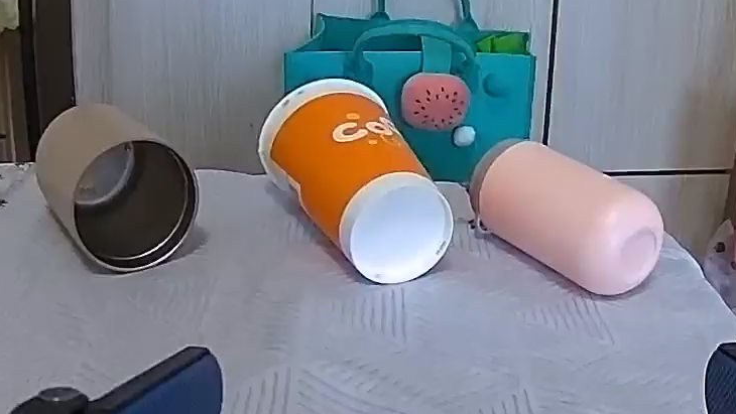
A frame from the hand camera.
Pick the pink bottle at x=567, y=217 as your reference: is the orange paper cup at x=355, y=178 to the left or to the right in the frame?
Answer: left
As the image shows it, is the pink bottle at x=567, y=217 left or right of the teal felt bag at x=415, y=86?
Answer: right
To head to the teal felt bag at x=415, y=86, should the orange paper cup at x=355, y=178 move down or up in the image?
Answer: up
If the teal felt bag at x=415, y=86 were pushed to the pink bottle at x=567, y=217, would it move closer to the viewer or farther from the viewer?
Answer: closer
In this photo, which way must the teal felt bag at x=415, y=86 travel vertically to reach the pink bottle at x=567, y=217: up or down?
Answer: down
